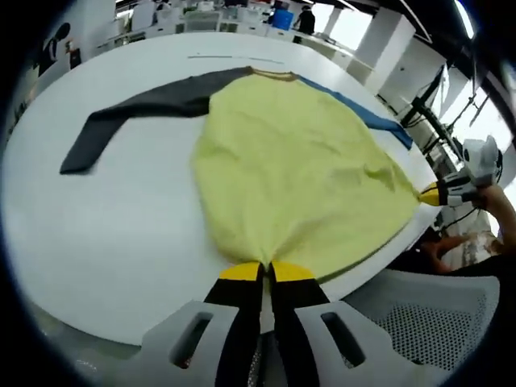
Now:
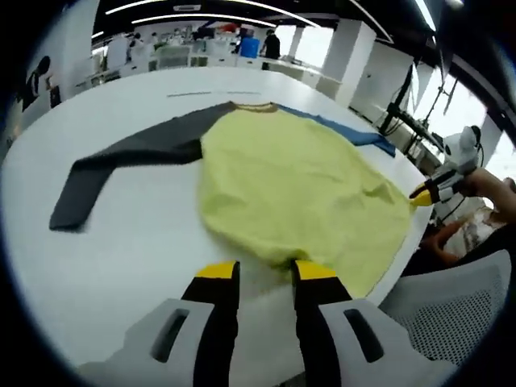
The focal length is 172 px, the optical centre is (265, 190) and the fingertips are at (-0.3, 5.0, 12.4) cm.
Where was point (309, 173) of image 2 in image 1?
[310, 141]
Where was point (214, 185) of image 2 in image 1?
[213, 138]
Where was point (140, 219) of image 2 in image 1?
[142, 164]
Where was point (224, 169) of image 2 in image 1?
[226, 125]
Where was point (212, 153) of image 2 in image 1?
[218, 110]
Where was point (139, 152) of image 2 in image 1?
[152, 106]
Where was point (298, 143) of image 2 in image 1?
[308, 113]
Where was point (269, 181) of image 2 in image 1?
[267, 142]
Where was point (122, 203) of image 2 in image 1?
[129, 149]
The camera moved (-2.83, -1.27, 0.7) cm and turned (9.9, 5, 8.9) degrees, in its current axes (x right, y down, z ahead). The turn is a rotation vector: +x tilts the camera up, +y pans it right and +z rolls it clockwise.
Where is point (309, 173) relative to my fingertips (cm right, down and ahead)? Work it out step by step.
Match in image 1: (310, 141)
Lens distortion: small
Without the rotation = (310, 141) rotated by (-9.9, -5, -8.9) degrees = (288, 168)
Parallax in x = 288 - 309 = -21 px
Pixels from centre = 288 - 265 = 23 px
Depth = (focal length * move right - pixels from centre * move ahead) / parallax = (172 * (-2.83) - 23 * 0.7) / (-21) = (-486.76 - 16.1) / (-21) = -502.86 / (-21) = 23.9 cm
Right of the camera: about 6.3 cm
Down from the camera: about -2.4 cm
Offset = (right, down, depth) - fingertips = (6.3, -2.4, 23.9) - (-0.3, 5.0, 12.4) = (6.6, -7.4, 11.5) cm
Is that point where the fingertips would close? no
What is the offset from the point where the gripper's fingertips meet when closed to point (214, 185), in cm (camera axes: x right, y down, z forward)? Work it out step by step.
Match in image 1: (213, 138)
Lens distortion: too large to triangulate
Estimated depth: about 18.3 cm
Right of the camera = (x - centre x) * depth / focal length = (214 - 265) * 18.3 / 172 = -5.4 cm
Down from the camera = (y - centre y) * depth / focal length = (185 - 190) * 18.3 / 172 = -0.5 cm
Offset = (right, down, depth) - fingertips = (-5.4, -0.5, 18.3) - (-0.3, 5.0, 12.4) = (-5.1, -5.5, 5.9) cm
Is that point where the fingertips would close? no
